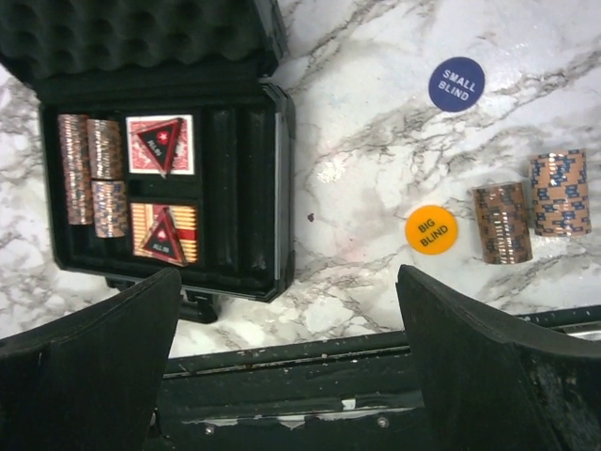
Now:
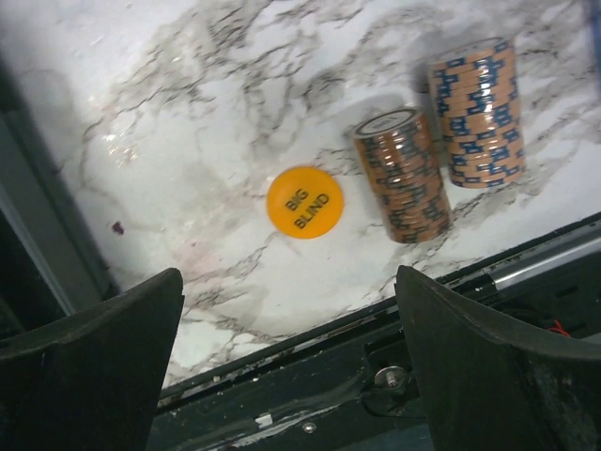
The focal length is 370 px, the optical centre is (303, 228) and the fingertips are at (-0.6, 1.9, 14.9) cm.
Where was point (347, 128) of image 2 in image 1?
[470, 188]
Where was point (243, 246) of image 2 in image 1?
[382, 249]
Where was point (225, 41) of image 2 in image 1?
[410, 127]
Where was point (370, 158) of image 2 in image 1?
[480, 201]
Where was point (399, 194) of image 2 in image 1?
[495, 227]
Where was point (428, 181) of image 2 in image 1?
[516, 223]
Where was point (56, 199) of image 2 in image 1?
[291, 190]
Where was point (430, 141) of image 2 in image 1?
[524, 204]
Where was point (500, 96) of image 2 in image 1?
[571, 179]
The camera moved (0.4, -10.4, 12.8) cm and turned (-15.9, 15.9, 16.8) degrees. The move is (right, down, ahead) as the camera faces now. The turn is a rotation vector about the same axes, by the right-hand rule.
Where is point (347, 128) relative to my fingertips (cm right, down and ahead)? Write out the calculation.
In image 1: (470, 188)
Lens distortion: small
Corrected for the turn = (470, 188) rotated by (15.9, -15.9, -16.8) degrees = (334, 53)
Disparity in y = 53 - 128 = -75 px
Pixels from centre = 53 - 228 = -175 px
Depth = (focal length × move down - pixels from centre × move ahead) / disparity = (370 × (-10.4) - (-175) × 12.8) / (-75) = (-3848 - (-2240)) / (-75) = -1608 / (-75) = 21.4 cm
Right of the camera = (x - centre x) × depth / focal length = (347 - 303) × 21.4 / 370 = 2.5 cm
Down from the camera = (y - centre y) × depth / focal length = (128 - 228) × 21.4 / 370 = -5.8 cm
From the fingertips = (right, down, depth) - fingertips = (2.5, -5.8, 21.4) - (-0.6, 1.9, 14.9) = (3.1, -7.7, 6.5) cm
Between the fingers? no
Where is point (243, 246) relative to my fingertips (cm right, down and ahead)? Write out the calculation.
In image 1: (382, 249)
Lens distortion: small
Corrected for the turn = (382, 249) rotated by (15.9, -15.9, -16.8) degrees = (267, 137)
Disparity in y = 137 - 246 = -109 px
Pixels from centre = 137 - 228 = -91 px
Depth = (focal length × move down - pixels from centre × move ahead) / disparity = (370 × (-10.4) - (-91) × 12.8) / (-109) = (-3848 - (-1164.8)) / (-109) = -2683.2 / (-109) = 24.6 cm
Right of the camera = (x - centre x) × depth / focal length = (243 - 303) × 24.6 / 370 = -4.0 cm
Down from the camera = (y - centre y) × depth / focal length = (246 - 228) × 24.6 / 370 = 1.2 cm
From the fingertips = (right, down, depth) - fingertips = (-4.0, 1.2, 24.6) - (-0.6, 1.9, 14.9) = (-3.4, -0.7, 9.7) cm
Between the fingers? no
